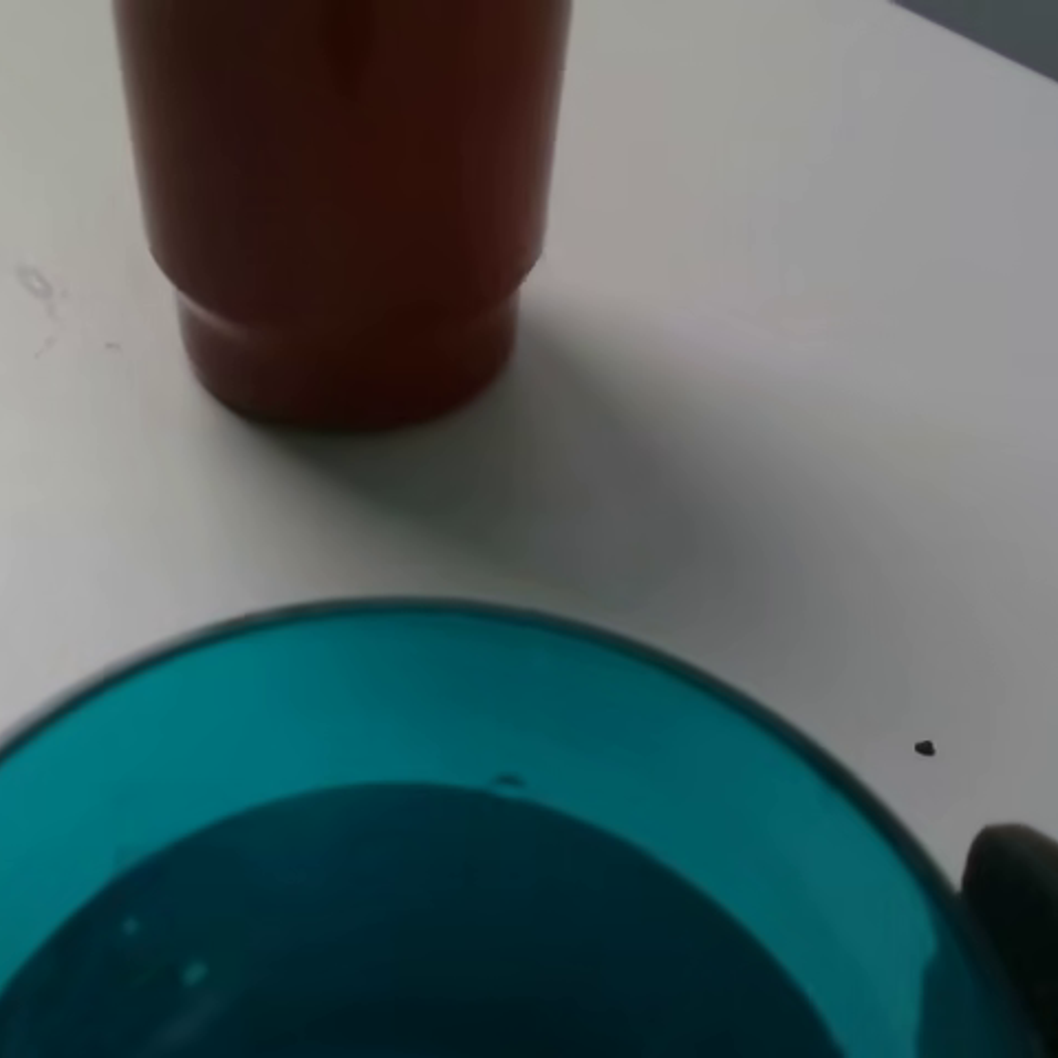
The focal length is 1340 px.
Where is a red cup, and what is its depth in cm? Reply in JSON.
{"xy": [344, 155], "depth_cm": 20.9}
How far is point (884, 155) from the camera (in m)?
0.333
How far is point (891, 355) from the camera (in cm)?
27.8
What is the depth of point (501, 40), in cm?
20.4
